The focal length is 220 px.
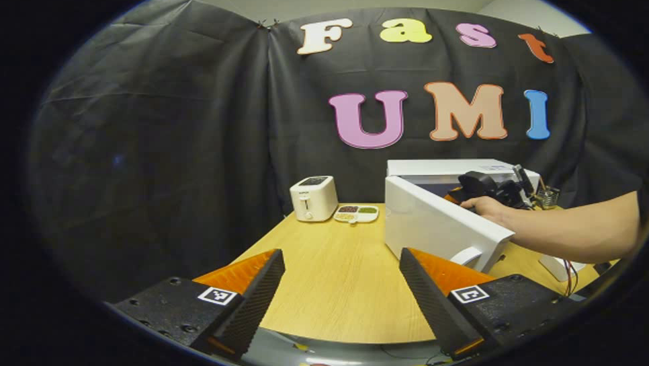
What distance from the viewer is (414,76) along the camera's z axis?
71.3 centimetres

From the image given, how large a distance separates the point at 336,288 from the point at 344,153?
600 millimetres

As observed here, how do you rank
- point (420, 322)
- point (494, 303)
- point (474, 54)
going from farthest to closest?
point (474, 54) → point (420, 322) → point (494, 303)

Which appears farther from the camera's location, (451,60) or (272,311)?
(451,60)

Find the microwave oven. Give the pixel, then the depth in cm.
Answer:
[443, 222], 26.6 cm

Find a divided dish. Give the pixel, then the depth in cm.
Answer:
[356,213], 79.6 cm

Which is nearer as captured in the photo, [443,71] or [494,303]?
[494,303]

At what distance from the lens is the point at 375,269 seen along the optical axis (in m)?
0.474

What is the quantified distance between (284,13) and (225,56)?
46.1 cm

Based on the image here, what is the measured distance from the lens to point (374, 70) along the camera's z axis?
2.453 ft

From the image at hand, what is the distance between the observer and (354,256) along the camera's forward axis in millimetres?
544

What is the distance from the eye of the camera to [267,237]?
0.694 meters

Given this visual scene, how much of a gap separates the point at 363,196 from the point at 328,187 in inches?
7.69

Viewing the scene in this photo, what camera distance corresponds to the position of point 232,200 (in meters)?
0.815

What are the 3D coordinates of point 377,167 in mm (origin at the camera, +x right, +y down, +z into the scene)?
(212, -68, 842)

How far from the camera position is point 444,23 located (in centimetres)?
56.3

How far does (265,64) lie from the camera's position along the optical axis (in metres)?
0.859

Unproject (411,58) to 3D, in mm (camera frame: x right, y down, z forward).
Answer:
(350, -582, 695)

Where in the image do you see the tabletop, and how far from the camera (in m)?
[342,276], 0.465 m

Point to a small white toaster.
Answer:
(314,198)

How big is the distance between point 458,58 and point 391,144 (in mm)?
524
